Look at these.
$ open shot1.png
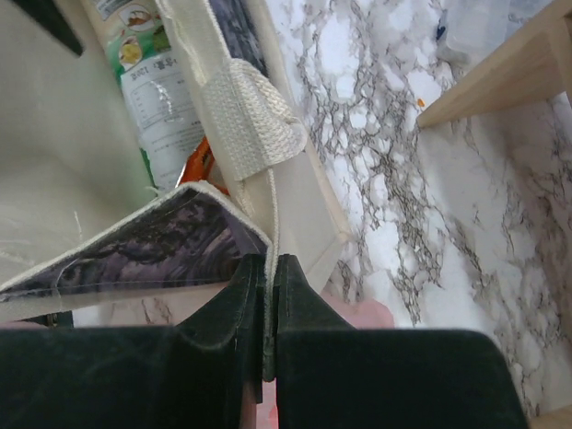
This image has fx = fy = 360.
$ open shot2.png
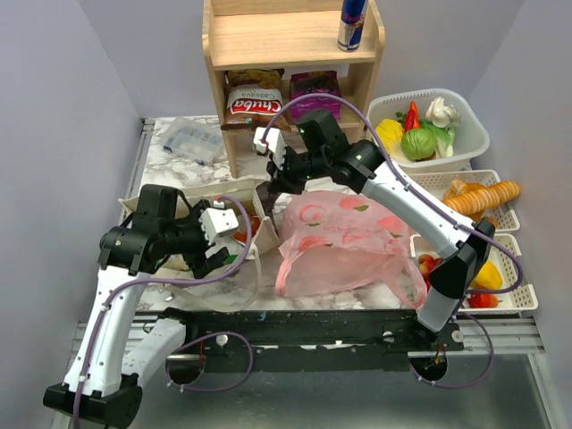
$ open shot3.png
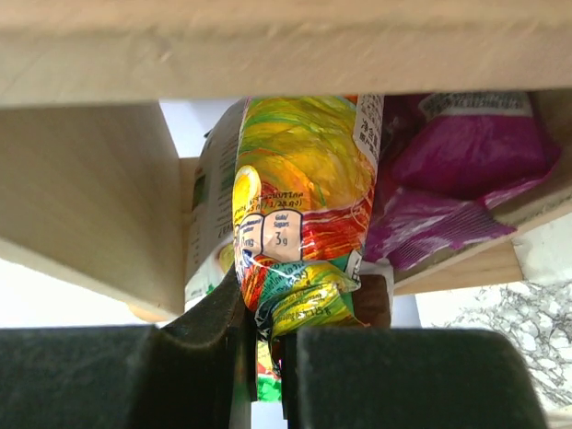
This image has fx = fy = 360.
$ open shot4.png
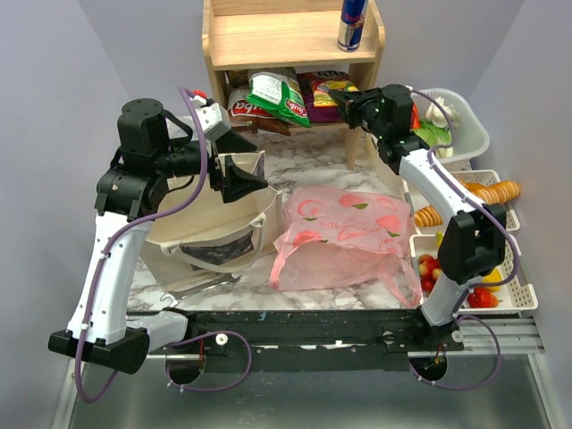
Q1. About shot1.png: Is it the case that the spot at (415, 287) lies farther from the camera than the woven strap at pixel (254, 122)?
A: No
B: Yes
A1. B

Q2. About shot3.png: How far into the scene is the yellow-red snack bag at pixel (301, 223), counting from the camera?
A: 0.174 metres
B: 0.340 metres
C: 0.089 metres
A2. C

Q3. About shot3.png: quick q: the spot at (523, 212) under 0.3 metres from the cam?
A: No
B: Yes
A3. B

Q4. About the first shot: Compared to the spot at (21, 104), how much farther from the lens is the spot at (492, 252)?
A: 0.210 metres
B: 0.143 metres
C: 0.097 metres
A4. B

